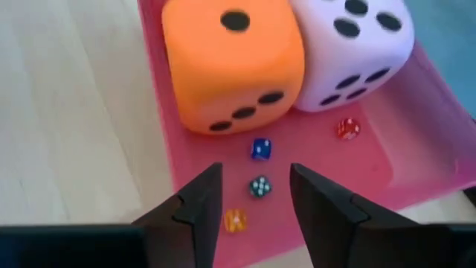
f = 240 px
Stitching this image onto the left end of a panorama, would the pale pink die @ (x=353, y=37) sit nearer the stitch line than the far edge?
A. no
B. yes
Answer:
B. yes
Suppose the robot picks up the pale pink die @ (x=353, y=37), then the orange die @ (x=232, y=61). Which way does its hand move between the picks, right or left?
A. right
B. left
Answer:
B. left
